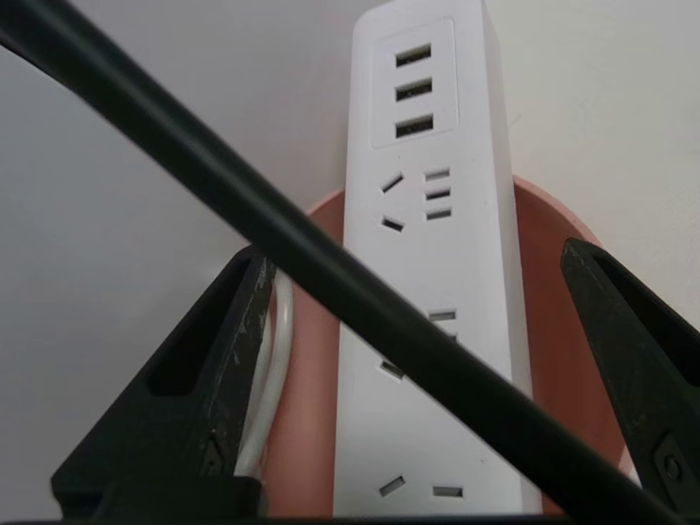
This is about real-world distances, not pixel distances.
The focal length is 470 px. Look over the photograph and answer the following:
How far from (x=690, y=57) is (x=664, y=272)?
113 mm

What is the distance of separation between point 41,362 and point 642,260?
408 mm

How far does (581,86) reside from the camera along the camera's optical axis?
0.801 ft

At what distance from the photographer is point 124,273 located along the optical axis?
14.03 inches

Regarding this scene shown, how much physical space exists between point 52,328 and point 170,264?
0.371 ft

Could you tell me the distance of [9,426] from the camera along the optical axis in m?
0.37

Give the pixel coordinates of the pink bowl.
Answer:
(550, 306)

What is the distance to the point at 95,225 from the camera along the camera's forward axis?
1.233ft

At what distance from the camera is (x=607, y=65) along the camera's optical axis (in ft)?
0.79

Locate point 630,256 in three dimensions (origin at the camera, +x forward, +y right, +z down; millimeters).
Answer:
(206, 129, -3)

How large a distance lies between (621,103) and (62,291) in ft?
1.31

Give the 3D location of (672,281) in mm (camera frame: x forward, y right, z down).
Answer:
(195, 141, 8)

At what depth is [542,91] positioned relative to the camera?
25.4cm

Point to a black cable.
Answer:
(354, 292)

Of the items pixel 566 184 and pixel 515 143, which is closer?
pixel 566 184

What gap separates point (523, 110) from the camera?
0.843 ft

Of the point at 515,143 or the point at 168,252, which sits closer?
the point at 515,143

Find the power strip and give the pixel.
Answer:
(426,240)

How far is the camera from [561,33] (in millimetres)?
260

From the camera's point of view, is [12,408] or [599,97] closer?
[599,97]
